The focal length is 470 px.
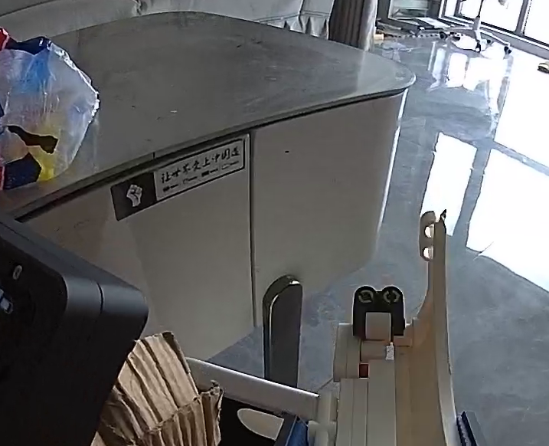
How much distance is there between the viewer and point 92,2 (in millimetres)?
1418

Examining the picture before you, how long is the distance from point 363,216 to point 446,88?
170.0 cm

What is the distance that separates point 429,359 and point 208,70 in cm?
45.9

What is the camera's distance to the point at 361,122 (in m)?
0.47

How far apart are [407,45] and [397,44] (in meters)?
0.06

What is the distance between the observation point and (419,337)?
11.5cm

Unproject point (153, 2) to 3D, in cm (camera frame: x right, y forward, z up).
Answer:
(-46.4, 152.1, 79.3)

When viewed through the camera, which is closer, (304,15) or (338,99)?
(338,99)

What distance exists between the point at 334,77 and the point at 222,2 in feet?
4.64

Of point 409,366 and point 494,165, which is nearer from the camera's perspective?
point 409,366

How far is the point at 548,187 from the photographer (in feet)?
4.08

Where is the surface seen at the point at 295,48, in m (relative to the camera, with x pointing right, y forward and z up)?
(0.019, 0.600, 0.233)

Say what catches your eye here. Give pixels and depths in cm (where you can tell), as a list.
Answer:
- full plastic bag (8,111): 26.3 cm
- cardboard (153,425)

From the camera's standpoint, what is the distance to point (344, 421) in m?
0.10

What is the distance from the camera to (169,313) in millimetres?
419

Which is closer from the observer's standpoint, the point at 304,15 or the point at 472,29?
the point at 304,15

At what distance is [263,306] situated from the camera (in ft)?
1.67

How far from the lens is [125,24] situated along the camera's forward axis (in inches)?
31.98
